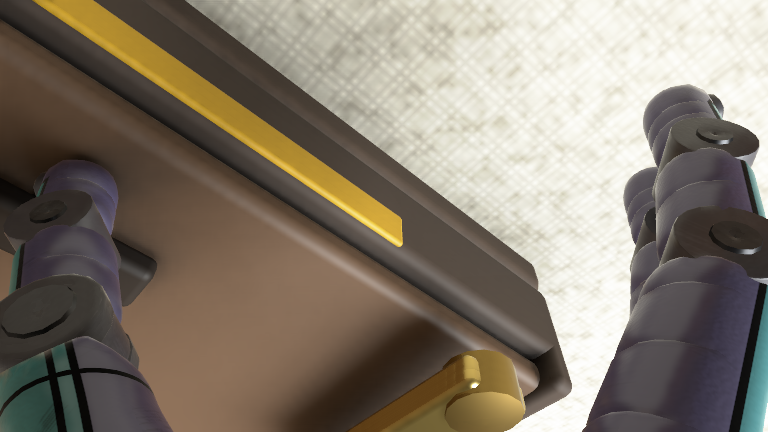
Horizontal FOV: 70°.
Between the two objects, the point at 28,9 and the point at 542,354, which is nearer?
the point at 28,9

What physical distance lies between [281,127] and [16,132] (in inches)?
1.85

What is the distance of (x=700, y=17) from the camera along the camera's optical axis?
124 mm

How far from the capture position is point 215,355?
127 millimetres

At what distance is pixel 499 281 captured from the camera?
0.146 metres

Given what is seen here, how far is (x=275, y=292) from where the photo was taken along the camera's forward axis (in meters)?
0.116

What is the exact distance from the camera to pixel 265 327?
0.122m

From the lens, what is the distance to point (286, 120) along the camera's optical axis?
120mm

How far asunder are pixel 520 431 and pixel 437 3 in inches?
7.15

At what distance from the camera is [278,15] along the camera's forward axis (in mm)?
123

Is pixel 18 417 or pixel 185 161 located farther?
pixel 185 161

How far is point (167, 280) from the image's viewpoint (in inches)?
4.44

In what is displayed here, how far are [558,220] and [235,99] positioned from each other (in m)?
0.098

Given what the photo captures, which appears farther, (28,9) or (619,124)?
(619,124)

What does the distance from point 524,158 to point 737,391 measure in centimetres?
10.8

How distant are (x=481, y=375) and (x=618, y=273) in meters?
0.086

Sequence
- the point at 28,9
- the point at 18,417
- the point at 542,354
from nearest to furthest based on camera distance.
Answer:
the point at 18,417 < the point at 28,9 < the point at 542,354

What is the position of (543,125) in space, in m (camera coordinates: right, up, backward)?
(0.041, 0.023, -0.141)

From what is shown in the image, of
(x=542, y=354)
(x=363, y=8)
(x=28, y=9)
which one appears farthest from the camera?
(x=542, y=354)

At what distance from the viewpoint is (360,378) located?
13.4cm

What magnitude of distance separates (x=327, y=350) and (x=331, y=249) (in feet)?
0.096

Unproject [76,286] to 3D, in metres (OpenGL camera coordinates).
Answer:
(-0.037, -0.009, -0.066)

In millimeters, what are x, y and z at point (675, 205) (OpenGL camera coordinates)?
(34, 1, -65)
